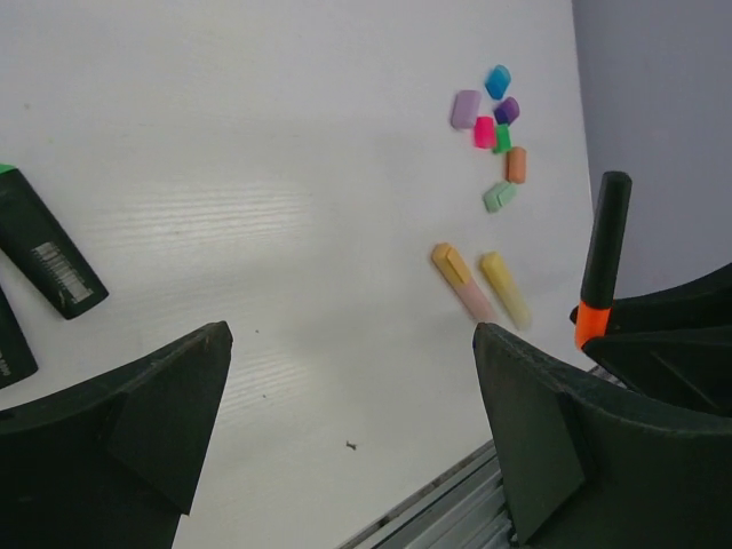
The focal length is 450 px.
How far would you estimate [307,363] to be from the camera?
1.080 feet

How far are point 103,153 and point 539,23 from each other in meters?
0.585

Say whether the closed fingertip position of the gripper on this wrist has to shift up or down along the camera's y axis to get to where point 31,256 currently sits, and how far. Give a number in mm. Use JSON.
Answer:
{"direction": "up", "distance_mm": 28}

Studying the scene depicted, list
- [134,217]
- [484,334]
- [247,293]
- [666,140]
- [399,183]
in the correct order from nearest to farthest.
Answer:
[484,334] < [134,217] < [247,293] < [399,183] < [666,140]

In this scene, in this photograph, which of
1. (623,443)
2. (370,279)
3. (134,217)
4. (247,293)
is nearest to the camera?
(623,443)

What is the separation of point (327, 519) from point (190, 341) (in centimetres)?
27.3

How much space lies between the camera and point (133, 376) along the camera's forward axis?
0.095 meters

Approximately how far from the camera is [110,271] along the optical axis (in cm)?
24.3

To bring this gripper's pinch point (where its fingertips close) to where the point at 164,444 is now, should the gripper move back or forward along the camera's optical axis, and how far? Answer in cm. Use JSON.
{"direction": "back", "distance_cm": 4.8}

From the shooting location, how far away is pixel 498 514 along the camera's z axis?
1.625ft

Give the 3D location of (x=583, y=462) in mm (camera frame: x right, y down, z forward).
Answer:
(36, 30, 74)

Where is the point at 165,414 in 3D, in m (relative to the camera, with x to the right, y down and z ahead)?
(-0.047, 0.031, 0.102)

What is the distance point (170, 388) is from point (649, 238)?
30.49 inches

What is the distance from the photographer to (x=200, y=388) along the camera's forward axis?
0.405 feet

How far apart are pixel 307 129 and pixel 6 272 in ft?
0.682

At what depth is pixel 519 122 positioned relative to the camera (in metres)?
0.551

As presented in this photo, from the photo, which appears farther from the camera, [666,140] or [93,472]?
[666,140]

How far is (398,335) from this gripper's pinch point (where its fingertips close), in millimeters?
249

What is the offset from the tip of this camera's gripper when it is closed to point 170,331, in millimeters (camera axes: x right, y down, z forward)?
(-112, 14, 115)

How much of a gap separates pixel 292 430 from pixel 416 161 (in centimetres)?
25.9

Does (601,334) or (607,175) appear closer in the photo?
(607,175)

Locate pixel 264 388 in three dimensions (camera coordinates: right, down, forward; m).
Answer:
(-0.071, 0.073, 0.305)

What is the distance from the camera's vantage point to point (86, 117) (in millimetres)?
237

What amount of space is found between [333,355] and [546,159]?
1.396 ft

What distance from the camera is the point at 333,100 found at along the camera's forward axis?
352 mm

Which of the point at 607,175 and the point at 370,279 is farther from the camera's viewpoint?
the point at 370,279

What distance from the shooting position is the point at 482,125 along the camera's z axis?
47.7 cm
